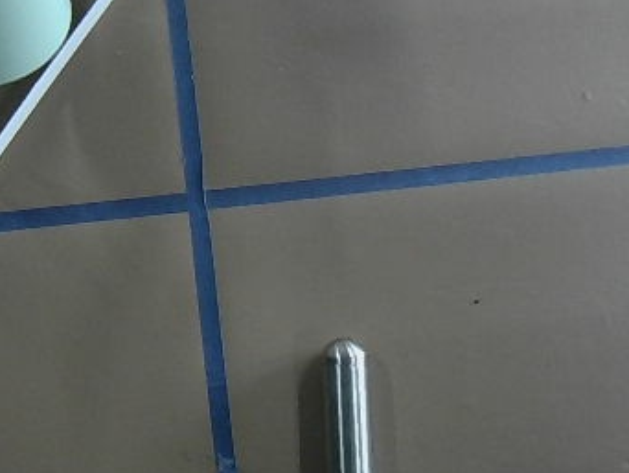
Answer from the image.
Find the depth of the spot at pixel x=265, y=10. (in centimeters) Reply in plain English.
From the viewpoint of this photo, the spot at pixel x=265, y=10 is 43.8 cm away.
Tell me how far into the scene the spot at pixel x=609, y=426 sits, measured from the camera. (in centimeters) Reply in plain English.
From where the picture was taken, the spot at pixel x=609, y=426 is about 43.7 cm away.
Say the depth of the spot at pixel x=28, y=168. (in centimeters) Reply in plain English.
The camera sees the spot at pixel x=28, y=168 at a depth of 42.8 cm.
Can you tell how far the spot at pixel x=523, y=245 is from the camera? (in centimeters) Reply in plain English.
Seen from the camera, the spot at pixel x=523, y=245 lies at a depth of 43.9 cm.
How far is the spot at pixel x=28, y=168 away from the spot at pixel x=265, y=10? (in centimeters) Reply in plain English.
Measured point to point, the spot at pixel x=28, y=168 and the spot at pixel x=265, y=10 are 14.3 cm apart.
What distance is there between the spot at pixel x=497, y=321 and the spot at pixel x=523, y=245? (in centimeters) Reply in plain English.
The actual distance between the spot at pixel x=497, y=321 and the spot at pixel x=523, y=245 is close to 4.1 cm.
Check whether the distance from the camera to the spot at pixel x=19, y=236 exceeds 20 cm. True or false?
True.
